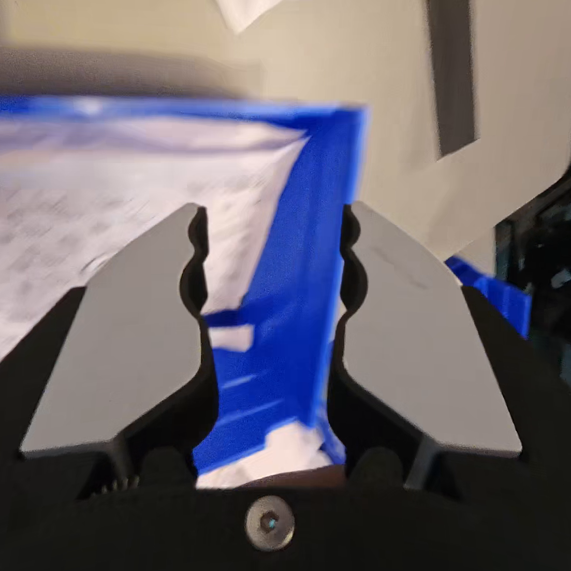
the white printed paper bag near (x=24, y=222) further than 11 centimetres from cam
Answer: yes
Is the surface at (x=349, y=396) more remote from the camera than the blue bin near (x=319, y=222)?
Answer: no
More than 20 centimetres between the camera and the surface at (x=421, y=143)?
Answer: yes
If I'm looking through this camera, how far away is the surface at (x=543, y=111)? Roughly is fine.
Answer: approx. 40 centimetres
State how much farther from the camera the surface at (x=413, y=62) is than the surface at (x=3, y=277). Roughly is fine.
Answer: approx. 9 centimetres
